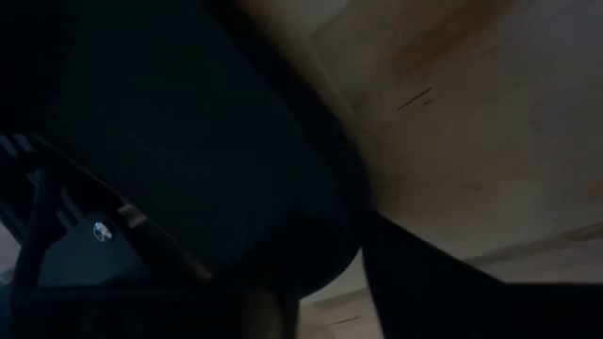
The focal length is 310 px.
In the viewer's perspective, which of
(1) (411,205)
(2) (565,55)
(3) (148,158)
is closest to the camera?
(2) (565,55)

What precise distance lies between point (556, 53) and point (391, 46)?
38 millimetres

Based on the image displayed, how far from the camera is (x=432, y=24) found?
0.08 m

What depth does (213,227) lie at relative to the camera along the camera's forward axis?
0.13 m

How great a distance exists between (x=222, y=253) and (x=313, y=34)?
9.9cm

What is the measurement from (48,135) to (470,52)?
16.9 centimetres

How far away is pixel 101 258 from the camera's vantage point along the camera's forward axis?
0.15 metres

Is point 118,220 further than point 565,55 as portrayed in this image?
Yes

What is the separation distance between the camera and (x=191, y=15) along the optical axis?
0.09 m

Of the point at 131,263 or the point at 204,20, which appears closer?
the point at 204,20

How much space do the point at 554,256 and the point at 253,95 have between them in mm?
102

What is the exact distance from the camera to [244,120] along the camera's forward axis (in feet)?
0.34

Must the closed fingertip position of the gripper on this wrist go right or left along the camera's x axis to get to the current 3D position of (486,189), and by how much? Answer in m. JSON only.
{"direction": "right", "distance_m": 0.042}

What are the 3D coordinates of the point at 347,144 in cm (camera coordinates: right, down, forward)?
(1.4, -0.9, 9.9)

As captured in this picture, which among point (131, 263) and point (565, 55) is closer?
point (565, 55)

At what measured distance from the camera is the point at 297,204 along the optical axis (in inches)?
4.37

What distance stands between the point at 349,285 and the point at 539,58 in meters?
0.09

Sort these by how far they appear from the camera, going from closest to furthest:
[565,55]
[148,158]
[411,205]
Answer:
[565,55] → [411,205] → [148,158]

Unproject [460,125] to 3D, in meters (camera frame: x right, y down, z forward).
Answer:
(0.043, -0.013, 0.083)

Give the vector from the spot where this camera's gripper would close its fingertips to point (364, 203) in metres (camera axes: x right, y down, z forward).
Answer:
(0.010, -0.008, -0.007)

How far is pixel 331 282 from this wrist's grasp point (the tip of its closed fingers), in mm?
28

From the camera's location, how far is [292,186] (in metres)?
0.11

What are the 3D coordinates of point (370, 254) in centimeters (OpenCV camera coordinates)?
(2.0, 2.4, 8.9)

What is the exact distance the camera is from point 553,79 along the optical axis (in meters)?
0.07

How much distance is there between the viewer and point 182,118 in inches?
4.32

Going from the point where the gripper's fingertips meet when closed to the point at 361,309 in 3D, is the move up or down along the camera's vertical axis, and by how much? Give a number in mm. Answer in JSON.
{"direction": "down", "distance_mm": 35}

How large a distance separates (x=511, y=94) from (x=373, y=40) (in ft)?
0.12
